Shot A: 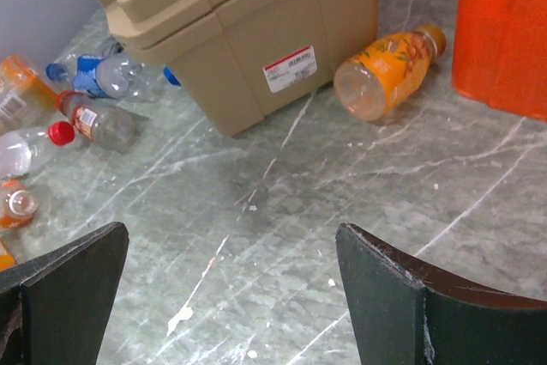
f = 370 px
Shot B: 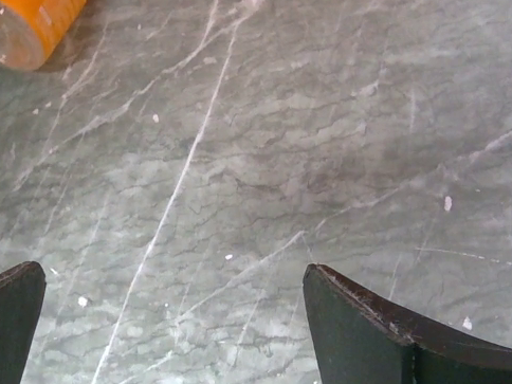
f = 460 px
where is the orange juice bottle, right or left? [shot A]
Right
